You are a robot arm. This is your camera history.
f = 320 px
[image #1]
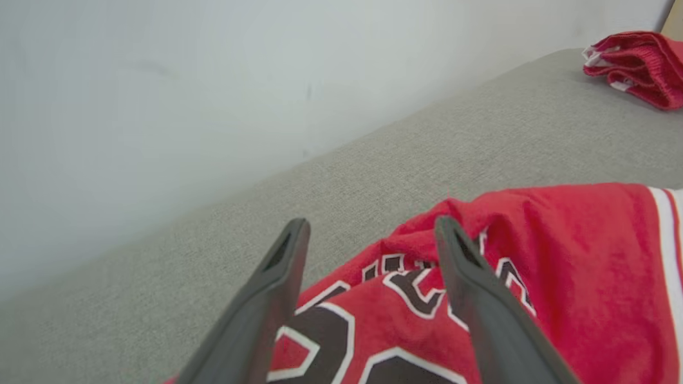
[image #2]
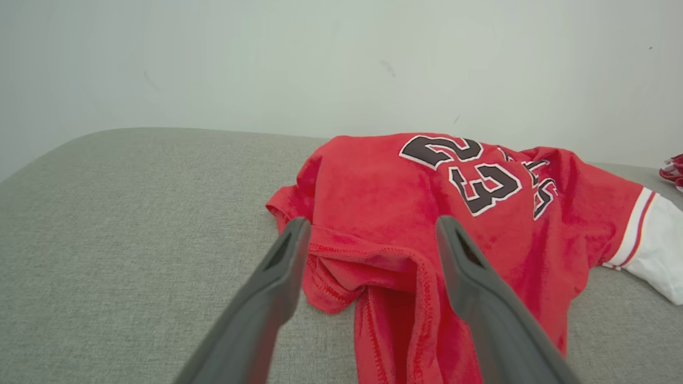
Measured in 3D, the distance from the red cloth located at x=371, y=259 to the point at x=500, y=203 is 5.3 inches.
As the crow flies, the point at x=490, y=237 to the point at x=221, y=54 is 21.7 inches.
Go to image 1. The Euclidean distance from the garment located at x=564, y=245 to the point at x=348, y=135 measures 17.2 inches.
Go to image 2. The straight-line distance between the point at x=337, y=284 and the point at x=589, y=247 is 8.6 inches.
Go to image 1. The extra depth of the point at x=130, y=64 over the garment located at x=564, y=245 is 8.6 inches.
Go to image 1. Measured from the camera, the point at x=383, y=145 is 13.1 inches away.
